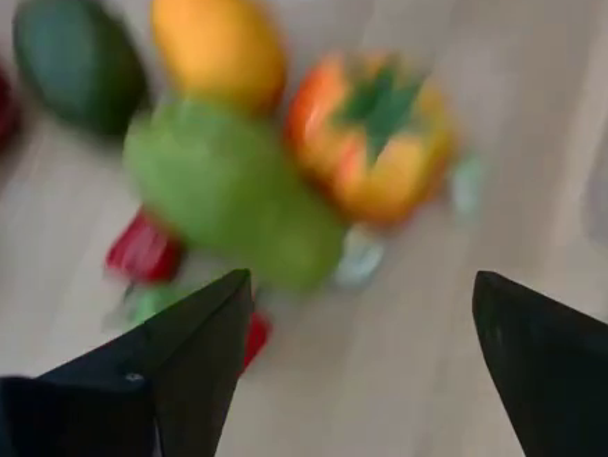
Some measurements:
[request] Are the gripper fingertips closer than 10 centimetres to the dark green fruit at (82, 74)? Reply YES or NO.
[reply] NO
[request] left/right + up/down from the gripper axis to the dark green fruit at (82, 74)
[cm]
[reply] 11.5 to the left / 4.5 up
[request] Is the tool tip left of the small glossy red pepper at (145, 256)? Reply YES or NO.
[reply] NO
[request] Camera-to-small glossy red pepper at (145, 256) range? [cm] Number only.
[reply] 20.4
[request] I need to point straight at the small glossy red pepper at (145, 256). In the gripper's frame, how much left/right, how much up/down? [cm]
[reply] 9.3 to the left / 3.3 down
